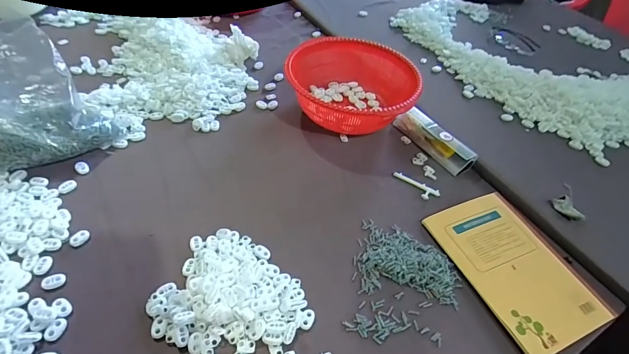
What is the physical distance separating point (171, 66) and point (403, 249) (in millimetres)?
538

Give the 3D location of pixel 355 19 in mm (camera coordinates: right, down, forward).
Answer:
(113, -434, 990)

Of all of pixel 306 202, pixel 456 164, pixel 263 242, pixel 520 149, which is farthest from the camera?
pixel 520 149

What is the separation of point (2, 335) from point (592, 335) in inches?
25.30

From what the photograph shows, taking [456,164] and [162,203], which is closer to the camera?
[162,203]

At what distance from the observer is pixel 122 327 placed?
38.2 cm

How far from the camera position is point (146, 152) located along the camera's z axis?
56.4cm

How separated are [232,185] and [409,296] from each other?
292mm

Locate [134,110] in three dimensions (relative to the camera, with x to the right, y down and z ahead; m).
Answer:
(-0.312, -0.115, 0.622)

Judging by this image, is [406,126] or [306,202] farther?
[406,126]

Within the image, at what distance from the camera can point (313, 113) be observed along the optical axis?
64.7cm

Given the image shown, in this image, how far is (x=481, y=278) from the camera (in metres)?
0.456

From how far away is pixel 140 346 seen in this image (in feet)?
1.218

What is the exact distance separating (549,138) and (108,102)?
81.6 cm

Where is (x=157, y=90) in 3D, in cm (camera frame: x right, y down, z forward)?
(-28.2, -15.6, 64.6)

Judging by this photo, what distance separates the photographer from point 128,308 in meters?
0.396

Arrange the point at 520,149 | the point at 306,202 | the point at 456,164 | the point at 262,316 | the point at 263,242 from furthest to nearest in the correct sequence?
the point at 520,149
the point at 456,164
the point at 306,202
the point at 263,242
the point at 262,316

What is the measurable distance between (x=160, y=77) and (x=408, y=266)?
0.546m

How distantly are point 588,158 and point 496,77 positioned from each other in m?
0.239

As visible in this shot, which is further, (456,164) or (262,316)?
(456,164)

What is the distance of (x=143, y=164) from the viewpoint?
0.547 m

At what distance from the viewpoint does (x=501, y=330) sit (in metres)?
0.421

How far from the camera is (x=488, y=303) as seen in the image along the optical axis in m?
0.439
